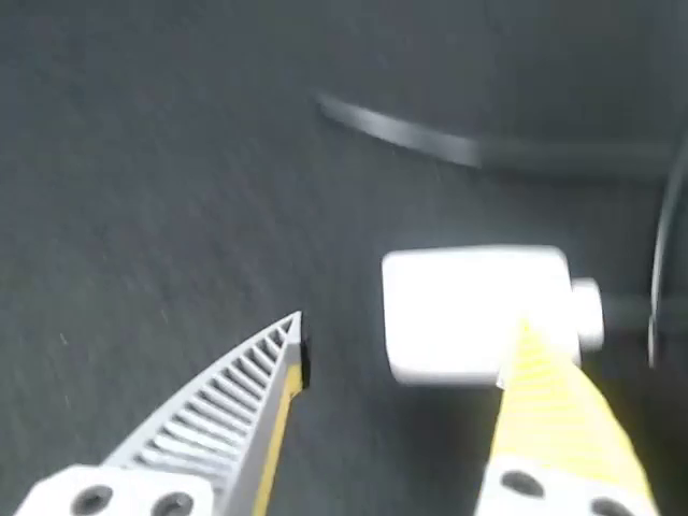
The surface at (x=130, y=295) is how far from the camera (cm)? Roughly 22.2 cm.
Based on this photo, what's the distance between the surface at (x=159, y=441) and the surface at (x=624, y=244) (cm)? Best guess: 14.7 cm.
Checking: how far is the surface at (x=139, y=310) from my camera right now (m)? Roughly 0.218 m from the viewpoint.
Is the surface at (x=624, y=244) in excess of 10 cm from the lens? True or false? True.
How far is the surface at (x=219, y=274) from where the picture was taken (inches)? Its depth is about 8.3 in.
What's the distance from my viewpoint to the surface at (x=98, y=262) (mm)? Roughly 235 mm.
